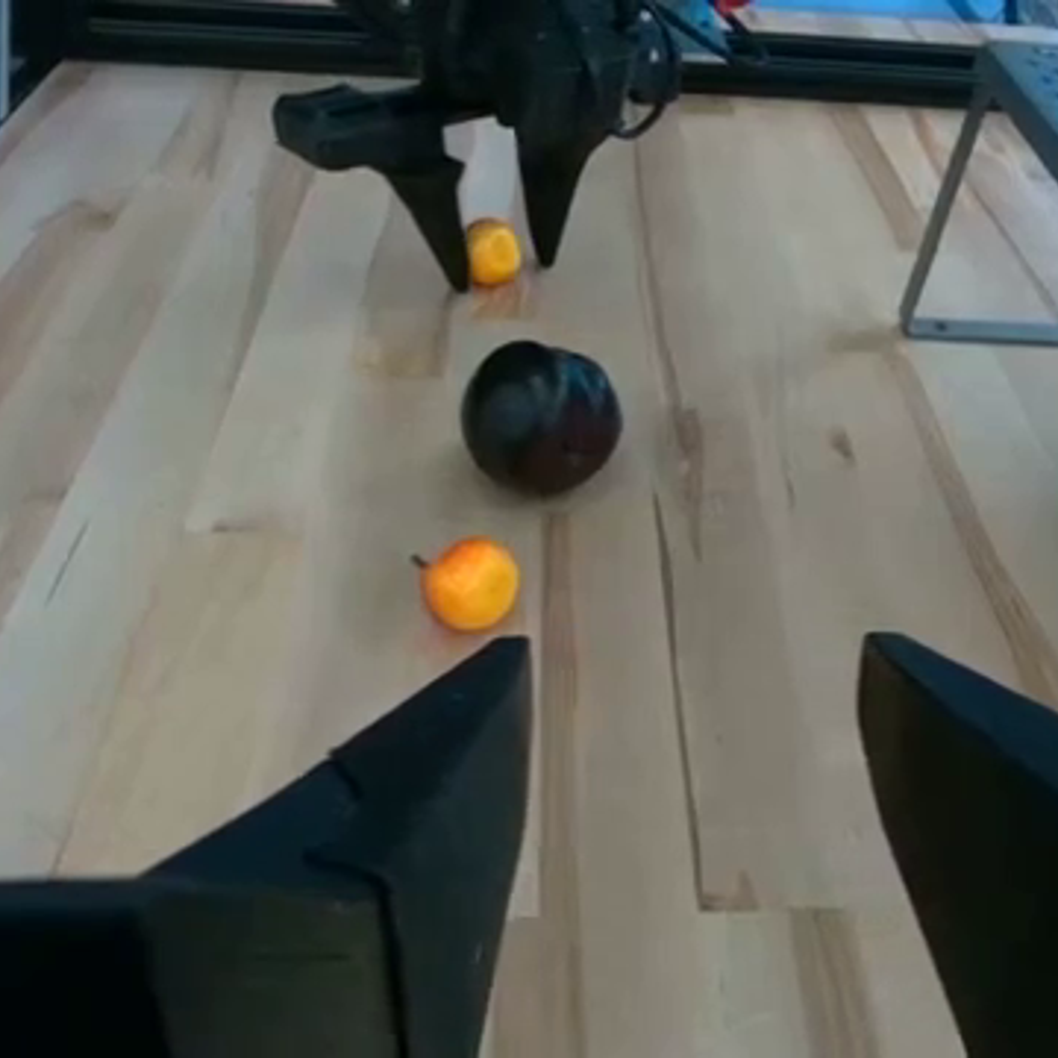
Q1. width of the dark ball at pixel (545,421)?
A1. About 5.8 cm

Q2. The dark ball at pixel (545,421) — depth?
A2. About 34.2 cm

Q3. In this picture, how far from the camera is the small orange fruit at pixel (471,577)?
A3. About 31.5 cm

